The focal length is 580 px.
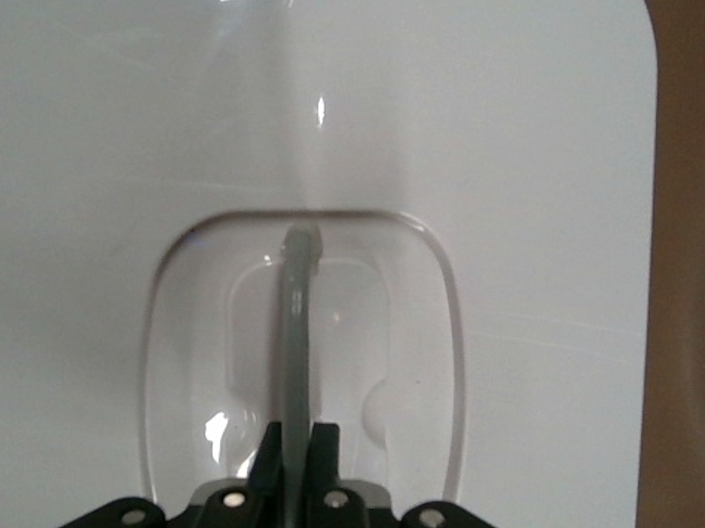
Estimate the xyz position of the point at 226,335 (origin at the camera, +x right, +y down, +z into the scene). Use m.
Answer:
(-0.051, 0.029, 0.233)

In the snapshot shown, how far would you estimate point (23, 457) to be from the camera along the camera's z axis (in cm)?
22.5

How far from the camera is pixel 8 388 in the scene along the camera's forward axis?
22.2cm

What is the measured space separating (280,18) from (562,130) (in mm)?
135

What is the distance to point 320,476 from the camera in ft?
0.43

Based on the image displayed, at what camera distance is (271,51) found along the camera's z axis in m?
0.23

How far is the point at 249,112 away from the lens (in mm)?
232

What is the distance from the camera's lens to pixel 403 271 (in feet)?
0.84

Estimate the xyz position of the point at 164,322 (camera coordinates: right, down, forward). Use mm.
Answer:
(-77, 24, 234)

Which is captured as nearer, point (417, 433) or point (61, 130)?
point (61, 130)

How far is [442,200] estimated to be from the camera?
0.836 ft

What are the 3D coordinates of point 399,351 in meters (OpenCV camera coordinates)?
(0.020, 0.039, 0.257)

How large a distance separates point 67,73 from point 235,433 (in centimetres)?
15.6

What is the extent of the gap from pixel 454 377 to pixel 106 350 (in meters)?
0.15

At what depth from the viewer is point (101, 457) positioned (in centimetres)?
23.1

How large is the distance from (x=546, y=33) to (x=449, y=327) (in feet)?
0.45

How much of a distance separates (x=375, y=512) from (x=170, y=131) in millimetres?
168

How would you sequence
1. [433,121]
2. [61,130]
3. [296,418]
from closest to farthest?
[296,418] → [61,130] → [433,121]

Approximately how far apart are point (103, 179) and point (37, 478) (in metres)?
0.12

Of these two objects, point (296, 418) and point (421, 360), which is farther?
point (421, 360)

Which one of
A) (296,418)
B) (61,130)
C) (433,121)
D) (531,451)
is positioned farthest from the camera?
(531,451)

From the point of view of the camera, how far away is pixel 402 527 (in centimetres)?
11.3

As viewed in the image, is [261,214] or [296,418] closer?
[296,418]
